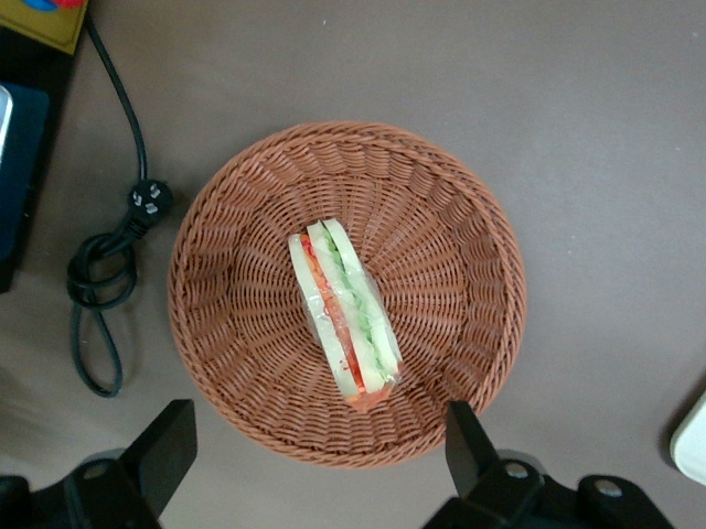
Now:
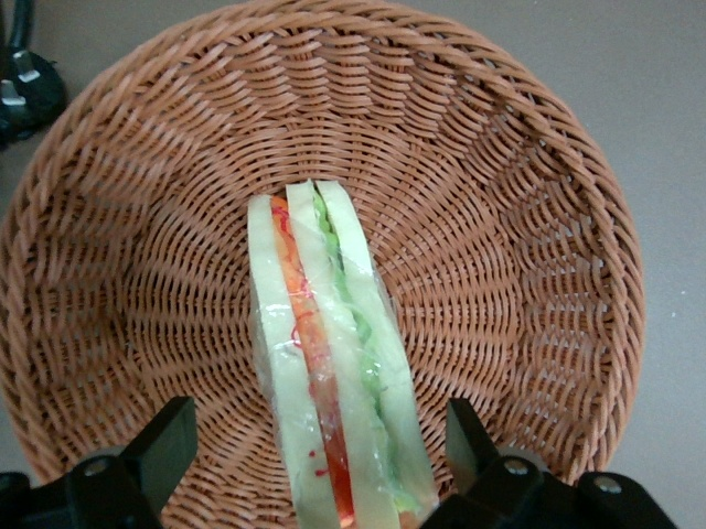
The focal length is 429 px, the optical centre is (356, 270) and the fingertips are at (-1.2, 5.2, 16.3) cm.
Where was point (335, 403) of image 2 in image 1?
[349, 338]
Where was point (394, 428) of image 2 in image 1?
[376, 345]
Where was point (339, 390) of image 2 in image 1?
[350, 332]
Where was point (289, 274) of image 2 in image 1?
[317, 279]
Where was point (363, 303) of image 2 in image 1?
[357, 287]
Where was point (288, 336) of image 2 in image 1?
[322, 311]
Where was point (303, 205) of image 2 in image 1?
[318, 237]
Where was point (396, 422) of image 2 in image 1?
[377, 343]
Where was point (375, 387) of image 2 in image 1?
[366, 328]
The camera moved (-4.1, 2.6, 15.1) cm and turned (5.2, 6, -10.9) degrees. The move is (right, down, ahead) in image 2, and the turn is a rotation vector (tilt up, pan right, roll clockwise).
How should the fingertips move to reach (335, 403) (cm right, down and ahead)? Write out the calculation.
Match in image 1: (349, 338)
Lens distortion: small
Corrected for the turn = (349, 338) rotated by (-5.2, -6, 10.9) degrees = (287, 372)
Parallax in x = 287 - 335 = -48 px
Pixels from centre = 287 - 356 = -69 px
Depth = (focal length * move right - pixels from centre * move ahead) / parallax = (429 * (-4.1) - (-69) * 15.1) / (-48) = (-1758.9 - (-1041.9)) / (-48) = -717 / (-48) = 14.9 cm
Right of the camera = (x - centre x) * depth / focal length = (335 - 356) * 14.9 / 429 = -0.7 cm
Down from the camera = (y - centre y) * depth / focal length = (403 - 270) * 14.9 / 429 = 4.6 cm
From the fingertips = (right, down, depth) - fingertips = (-0.7, 4.6, 14.9) - (-1.2, 5.2, 16.3) = (0.5, -0.6, -1.4) cm
Between the fingers? yes
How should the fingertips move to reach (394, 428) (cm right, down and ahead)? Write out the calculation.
Match in image 1: (376, 345)
Lens distortion: small
Corrected for the turn = (376, 345) rotated by (-5.2, -6, 10.9) degrees = (313, 384)
Parallax in x = 313 - 394 = -81 px
Pixels from centre = 313 - 356 = -43 px
Depth = (focal length * move right - pixels from centre * move ahead) / parallax = (429 * (-4.1) - (-43) * 15.1) / (-81) = (-1758.9 - (-649.3)) / (-81) = -1109.6 / (-81) = 13.7 cm
Right of the camera = (x - centre x) * depth / focal length = (394 - 356) * 13.7 / 429 = 1.2 cm
Down from the camera = (y - centre y) * depth / focal length = (428 - 270) * 13.7 / 429 = 5.0 cm
From the fingertips = (right, down, depth) - fingertips = (1.2, 5.0, 13.7) - (-1.2, 5.2, 16.3) = (2.4, -0.2, -2.6) cm
Between the fingers? maybe
